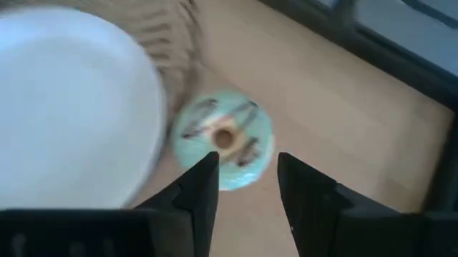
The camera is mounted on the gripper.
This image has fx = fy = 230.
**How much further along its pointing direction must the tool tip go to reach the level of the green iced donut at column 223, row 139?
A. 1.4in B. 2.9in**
B

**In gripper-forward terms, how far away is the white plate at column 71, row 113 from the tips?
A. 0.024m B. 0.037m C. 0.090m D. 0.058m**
C

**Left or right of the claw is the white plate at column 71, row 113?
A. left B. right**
A

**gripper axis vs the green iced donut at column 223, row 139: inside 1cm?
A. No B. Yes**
A

